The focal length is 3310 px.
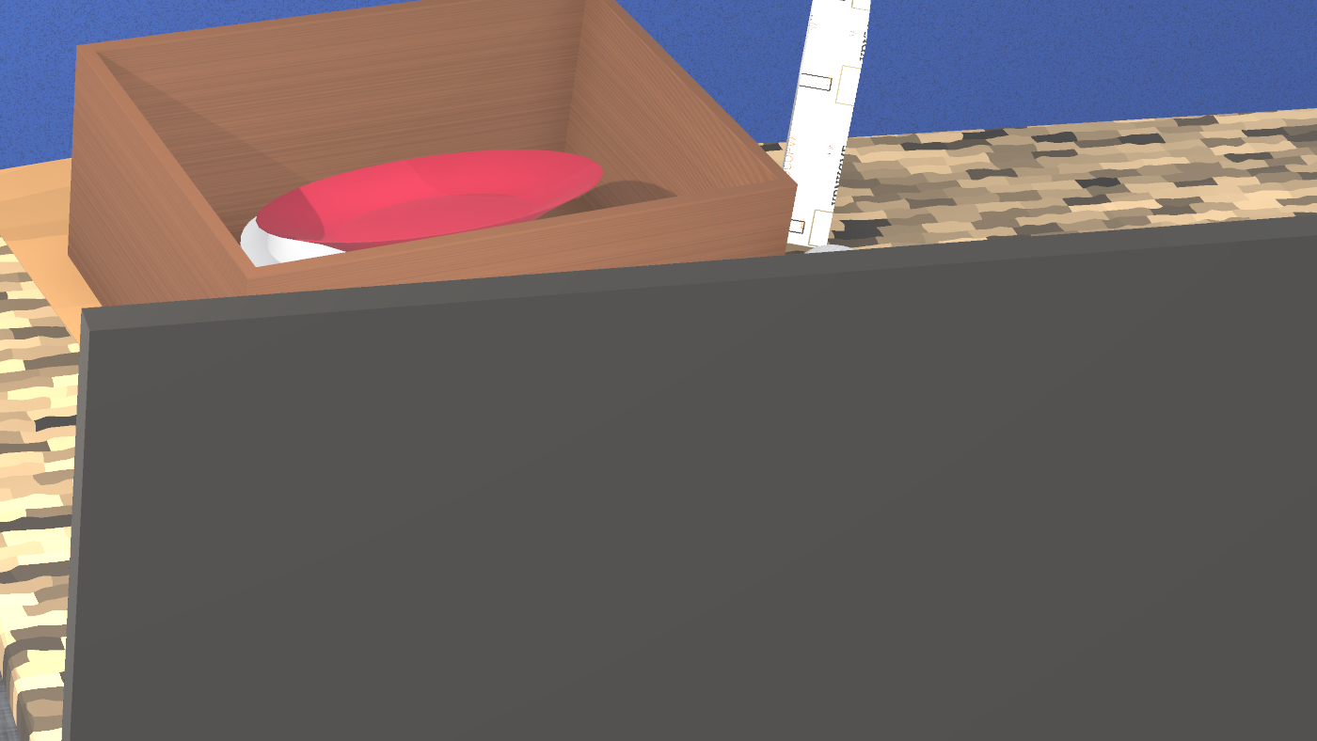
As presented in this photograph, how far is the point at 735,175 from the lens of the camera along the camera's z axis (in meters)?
2.29

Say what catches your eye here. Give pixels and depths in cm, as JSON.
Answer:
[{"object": "plate", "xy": [429, 197], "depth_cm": 236.4}]

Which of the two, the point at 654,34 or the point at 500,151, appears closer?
the point at 500,151

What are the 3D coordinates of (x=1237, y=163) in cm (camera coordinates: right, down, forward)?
(47.1, -16.9, 269.5)

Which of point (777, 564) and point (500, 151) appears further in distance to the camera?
point (500, 151)

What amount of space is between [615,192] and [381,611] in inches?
28.93

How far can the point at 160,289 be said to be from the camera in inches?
86.28

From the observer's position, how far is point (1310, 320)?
1878mm

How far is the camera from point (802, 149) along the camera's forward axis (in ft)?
8.04

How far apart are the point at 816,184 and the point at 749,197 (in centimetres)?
25.5

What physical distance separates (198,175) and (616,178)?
0.31m

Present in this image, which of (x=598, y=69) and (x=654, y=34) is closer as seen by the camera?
(x=598, y=69)

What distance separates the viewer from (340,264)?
207.8 centimetres

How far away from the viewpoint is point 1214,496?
1.94 metres

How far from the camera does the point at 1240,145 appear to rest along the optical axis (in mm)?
2721

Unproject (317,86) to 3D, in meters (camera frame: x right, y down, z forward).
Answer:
(-0.243, -0.202, 2.362)

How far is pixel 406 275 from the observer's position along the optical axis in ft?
6.92

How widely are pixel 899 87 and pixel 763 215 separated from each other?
81.3 cm
